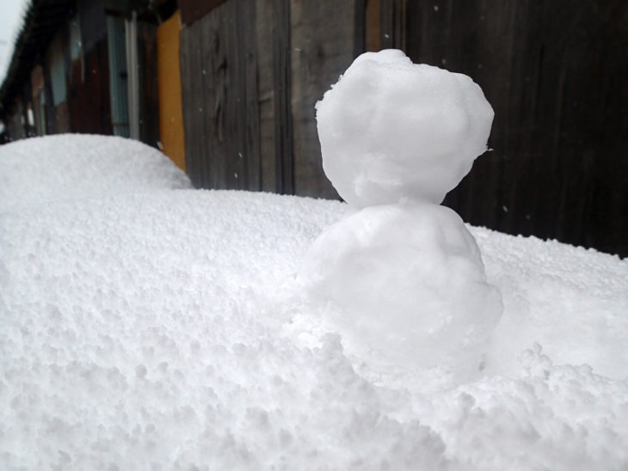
Q1. To pick up the snowman head, how wide is it across (centimeters)? A rough figure will do. Reply in plain English.
A1. The physical width of the snowman head comes out to 10 cm.

Q2. For a 4 cm opening, is the snowball at [405, 284] narrow enough?
A2. no

Q3. what is distance of the snowman head to the camera
I need it in centimeters. A rough figure will do. Reply in plain English.
A3. The z-distance from the camera to the snowman head is 31 cm.

